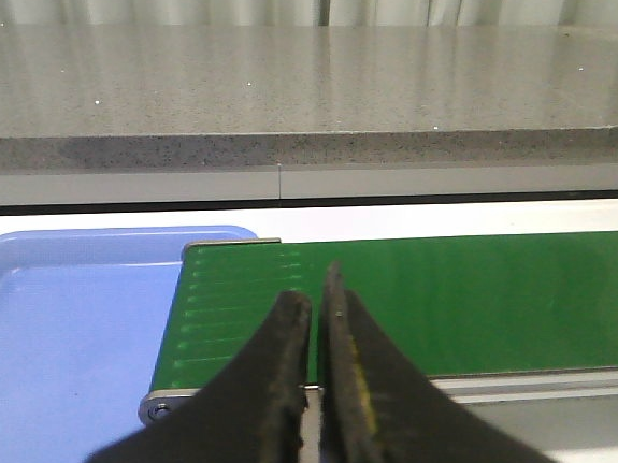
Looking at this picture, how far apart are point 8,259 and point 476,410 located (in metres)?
0.431

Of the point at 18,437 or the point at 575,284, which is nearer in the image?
the point at 18,437

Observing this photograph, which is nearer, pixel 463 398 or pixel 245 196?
pixel 463 398

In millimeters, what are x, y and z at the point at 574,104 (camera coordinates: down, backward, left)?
(-162, -665, -339)

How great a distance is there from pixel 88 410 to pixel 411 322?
0.228 meters

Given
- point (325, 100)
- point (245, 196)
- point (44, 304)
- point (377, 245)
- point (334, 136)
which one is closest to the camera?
point (377, 245)

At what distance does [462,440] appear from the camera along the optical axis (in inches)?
2.56

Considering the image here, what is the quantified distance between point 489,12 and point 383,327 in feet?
3.139

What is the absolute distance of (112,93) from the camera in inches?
26.80

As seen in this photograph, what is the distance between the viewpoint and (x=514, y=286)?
1.258 ft

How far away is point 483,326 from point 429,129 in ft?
0.980

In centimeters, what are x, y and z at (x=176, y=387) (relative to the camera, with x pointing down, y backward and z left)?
(8.9, -31.0, 7.5)

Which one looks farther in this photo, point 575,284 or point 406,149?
point 406,149

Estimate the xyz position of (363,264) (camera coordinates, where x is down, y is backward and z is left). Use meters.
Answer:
(0.026, -0.410, -0.043)

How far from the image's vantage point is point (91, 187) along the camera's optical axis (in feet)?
1.947

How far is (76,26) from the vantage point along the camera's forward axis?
1069 mm

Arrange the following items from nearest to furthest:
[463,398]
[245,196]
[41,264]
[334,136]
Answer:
[463,398] → [41,264] → [334,136] → [245,196]

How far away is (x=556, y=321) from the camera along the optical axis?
1.155 feet

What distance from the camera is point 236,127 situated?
0.582 meters

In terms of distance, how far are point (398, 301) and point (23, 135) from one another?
43.2cm

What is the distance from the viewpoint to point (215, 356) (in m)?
0.331

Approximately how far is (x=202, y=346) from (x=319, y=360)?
0.774 ft

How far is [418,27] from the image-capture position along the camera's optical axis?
1064 millimetres
